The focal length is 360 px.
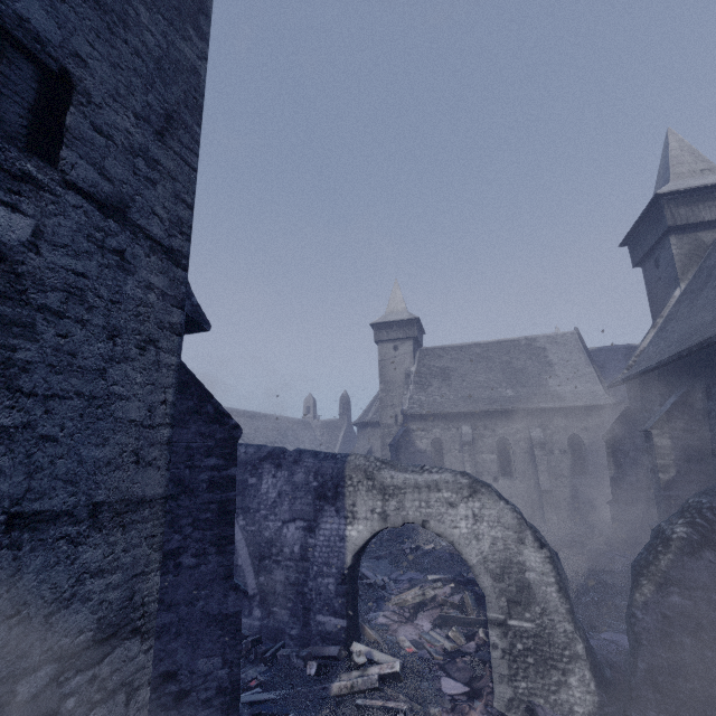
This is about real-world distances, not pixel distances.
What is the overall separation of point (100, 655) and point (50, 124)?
3945 millimetres

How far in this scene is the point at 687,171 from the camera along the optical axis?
667 inches

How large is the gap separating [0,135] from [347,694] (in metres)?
8.77

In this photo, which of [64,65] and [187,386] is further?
[187,386]

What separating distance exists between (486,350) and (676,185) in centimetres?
1538

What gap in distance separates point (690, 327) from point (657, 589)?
1031cm

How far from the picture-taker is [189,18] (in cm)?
426

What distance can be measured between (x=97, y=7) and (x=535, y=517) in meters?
26.9

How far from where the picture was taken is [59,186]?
2.68 m

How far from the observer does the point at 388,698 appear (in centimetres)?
635

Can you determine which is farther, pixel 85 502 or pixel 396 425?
pixel 396 425

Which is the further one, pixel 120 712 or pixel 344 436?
pixel 344 436

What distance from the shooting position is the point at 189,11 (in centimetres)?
427

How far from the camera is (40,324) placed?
248 centimetres

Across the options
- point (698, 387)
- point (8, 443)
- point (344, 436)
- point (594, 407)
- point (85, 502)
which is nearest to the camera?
point (8, 443)

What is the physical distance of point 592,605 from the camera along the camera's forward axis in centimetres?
971

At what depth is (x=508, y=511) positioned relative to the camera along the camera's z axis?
22.4 feet

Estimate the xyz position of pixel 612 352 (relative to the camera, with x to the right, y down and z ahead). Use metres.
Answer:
(18.66, -0.37, 26.25)

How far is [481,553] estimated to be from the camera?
6.82 meters

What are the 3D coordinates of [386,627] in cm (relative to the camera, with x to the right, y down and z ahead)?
(74, 696, 926)

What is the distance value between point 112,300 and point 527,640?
8.05 m

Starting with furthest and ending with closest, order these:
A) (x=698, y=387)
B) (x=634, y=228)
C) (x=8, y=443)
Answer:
1. (x=634, y=228)
2. (x=698, y=387)
3. (x=8, y=443)

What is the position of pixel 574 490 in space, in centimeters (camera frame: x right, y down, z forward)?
(1340, 820, 2216)
